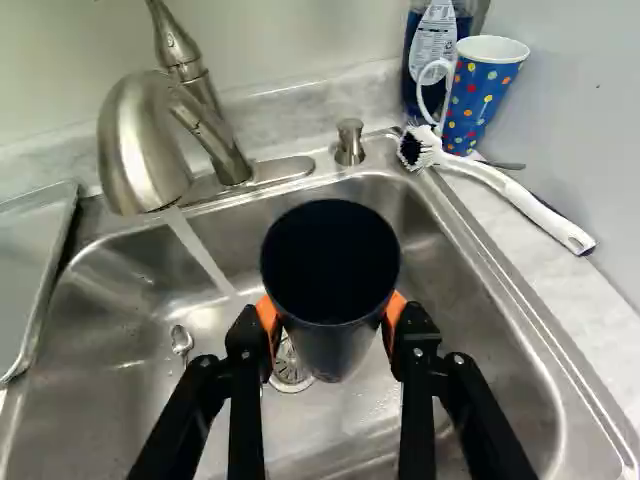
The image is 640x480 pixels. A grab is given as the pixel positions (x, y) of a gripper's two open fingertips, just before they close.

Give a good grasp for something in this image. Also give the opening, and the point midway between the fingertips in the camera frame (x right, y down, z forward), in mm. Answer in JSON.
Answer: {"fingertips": [[331, 143], [369, 141]], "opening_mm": 62, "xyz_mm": [35, -177, 393]}

